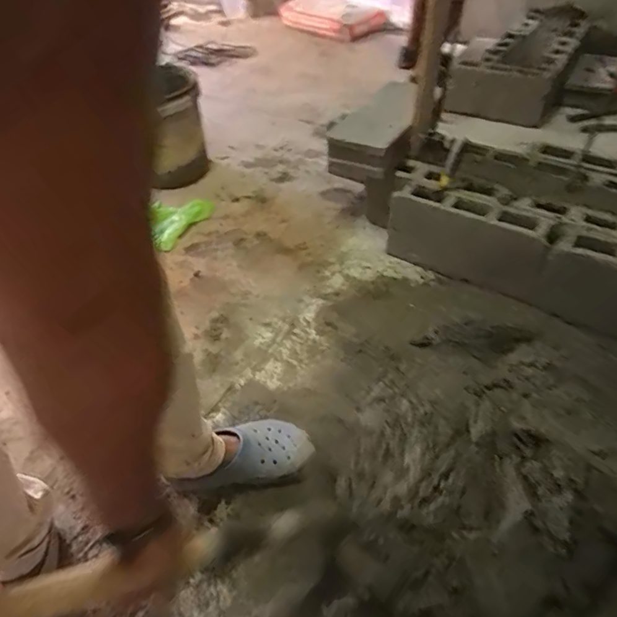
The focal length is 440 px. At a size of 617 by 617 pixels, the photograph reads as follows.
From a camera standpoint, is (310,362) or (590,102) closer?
(310,362)

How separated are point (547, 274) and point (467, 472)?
1.754 feet

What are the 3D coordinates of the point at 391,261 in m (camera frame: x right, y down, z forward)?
(0.237, -0.136, 1.266)

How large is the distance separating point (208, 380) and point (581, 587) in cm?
77.4

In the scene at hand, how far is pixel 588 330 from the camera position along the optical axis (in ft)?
3.345

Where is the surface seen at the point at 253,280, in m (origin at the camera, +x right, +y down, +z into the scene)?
(-0.155, -0.080, 1.254)

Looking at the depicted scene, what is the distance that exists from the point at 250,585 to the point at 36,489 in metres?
0.390

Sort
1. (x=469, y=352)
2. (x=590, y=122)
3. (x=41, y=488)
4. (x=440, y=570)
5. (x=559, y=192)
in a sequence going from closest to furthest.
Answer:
1. (x=440, y=570)
2. (x=41, y=488)
3. (x=469, y=352)
4. (x=559, y=192)
5. (x=590, y=122)

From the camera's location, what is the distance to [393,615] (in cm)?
66.2

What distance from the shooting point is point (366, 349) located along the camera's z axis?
3.454ft

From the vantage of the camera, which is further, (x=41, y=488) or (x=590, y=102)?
(x=590, y=102)

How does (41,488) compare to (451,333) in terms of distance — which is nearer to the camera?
(41,488)

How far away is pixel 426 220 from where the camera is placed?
3.773 ft

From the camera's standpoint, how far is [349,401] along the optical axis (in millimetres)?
964

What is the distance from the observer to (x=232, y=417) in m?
0.958

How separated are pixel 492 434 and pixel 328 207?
92.0 centimetres

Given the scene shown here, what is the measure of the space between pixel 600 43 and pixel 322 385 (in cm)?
173.4

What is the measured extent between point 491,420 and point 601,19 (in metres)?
1.679

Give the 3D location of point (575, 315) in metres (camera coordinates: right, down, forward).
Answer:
(0.618, 0.016, 1.022)

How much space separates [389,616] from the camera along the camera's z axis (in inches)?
26.38

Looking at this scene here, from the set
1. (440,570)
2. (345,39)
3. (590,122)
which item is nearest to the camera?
(440,570)

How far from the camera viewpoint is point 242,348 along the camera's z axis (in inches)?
42.73

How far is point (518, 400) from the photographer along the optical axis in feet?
2.700
